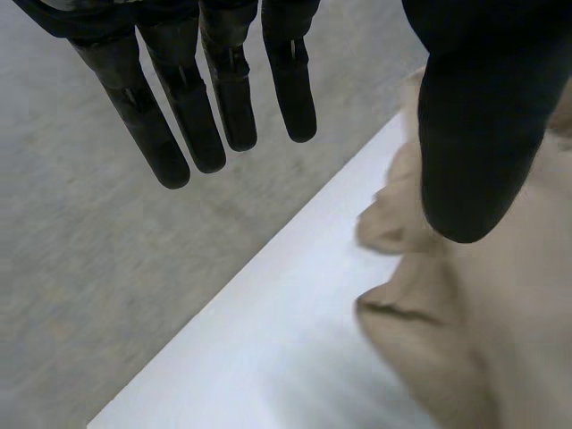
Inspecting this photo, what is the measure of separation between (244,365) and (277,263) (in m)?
0.213

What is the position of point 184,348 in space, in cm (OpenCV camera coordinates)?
(-16.5, 21.1, 56.5)

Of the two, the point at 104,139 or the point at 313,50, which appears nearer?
the point at 104,139

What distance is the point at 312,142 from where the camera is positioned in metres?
0.777

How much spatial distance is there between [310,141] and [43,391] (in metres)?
0.667

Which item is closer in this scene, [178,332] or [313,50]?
[178,332]

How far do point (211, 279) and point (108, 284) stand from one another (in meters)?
0.179

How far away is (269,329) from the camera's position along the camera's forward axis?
432 millimetres

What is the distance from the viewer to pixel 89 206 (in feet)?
1.934

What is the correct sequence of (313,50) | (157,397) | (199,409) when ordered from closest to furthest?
(199,409), (157,397), (313,50)

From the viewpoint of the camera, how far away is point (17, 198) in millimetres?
546

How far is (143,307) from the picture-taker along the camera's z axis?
2.049 ft

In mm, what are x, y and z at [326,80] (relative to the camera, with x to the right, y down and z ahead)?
(90, -310, 794)

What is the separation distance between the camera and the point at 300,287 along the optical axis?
0.467m

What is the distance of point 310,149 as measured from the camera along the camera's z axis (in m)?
0.774

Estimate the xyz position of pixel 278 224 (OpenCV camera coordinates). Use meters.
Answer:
(-0.018, 0.015, 0.738)

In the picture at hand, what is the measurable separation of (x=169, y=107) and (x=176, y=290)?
337 mm

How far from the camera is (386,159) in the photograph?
650 mm

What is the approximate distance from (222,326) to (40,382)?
315 mm

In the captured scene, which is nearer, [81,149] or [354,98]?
[81,149]

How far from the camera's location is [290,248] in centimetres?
60.6

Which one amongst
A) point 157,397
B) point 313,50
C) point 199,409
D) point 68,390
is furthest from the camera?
point 313,50

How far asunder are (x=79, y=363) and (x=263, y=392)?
1.330ft
